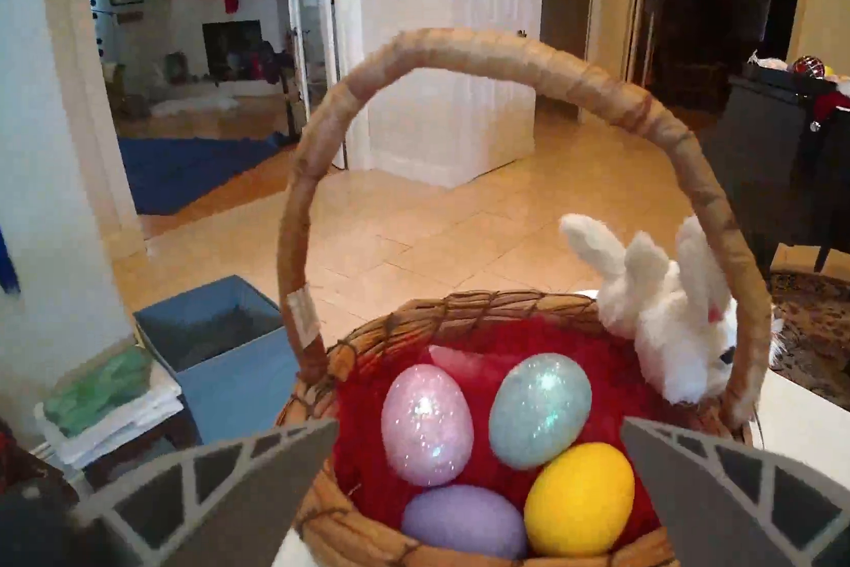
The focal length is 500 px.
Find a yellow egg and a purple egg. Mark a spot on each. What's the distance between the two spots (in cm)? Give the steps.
Yellow egg: pixel (581, 498), depth ≈ 18.9 cm
Purple egg: pixel (472, 520), depth ≈ 19.3 cm
Offset across the image ≈ 4.4 cm
Depth offset = 19.3 - 18.9 = 0.4 cm
Straight-line distance = √(offset across the image² + depth offset²) = √(4.4² + 0.4²) = 4.4 cm
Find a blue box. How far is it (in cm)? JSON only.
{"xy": [217, 333], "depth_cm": 149.9}
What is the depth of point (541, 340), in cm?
32.7
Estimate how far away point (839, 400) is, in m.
1.551
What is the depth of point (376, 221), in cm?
276.1
